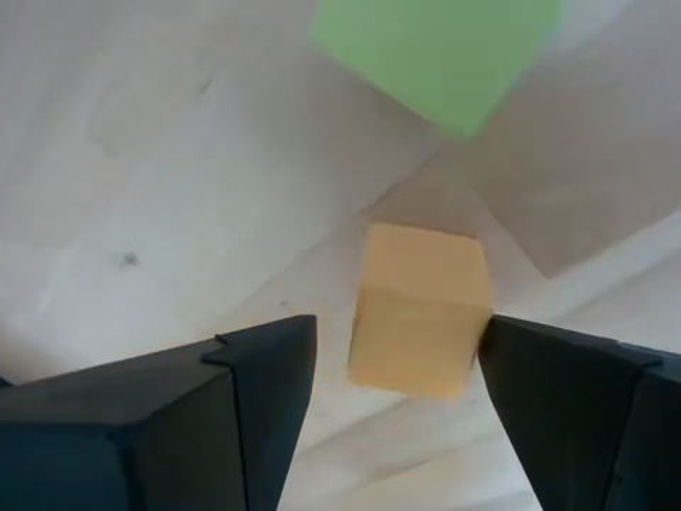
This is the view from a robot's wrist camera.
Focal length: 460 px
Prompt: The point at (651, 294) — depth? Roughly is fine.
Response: The camera is 13 cm from the point at (651, 294).

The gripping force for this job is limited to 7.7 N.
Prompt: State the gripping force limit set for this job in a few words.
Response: 7.7 N

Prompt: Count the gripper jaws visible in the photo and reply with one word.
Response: Two

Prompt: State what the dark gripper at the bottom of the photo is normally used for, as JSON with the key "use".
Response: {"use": "grasping and holding objects"}

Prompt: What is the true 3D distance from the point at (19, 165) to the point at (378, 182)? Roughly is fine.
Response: Best guess: 10 cm.

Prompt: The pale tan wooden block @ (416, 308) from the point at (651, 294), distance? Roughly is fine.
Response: Estimated: 8 cm.

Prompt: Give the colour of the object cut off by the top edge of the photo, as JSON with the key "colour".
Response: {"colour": "light green"}

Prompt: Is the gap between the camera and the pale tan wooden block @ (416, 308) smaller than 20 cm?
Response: yep

